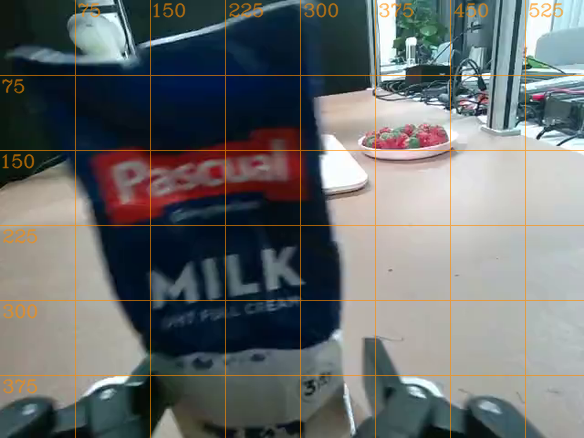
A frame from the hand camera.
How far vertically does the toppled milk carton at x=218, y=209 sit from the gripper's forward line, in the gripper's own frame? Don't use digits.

up by six centimetres

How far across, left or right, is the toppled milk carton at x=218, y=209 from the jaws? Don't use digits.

left by one centimetre

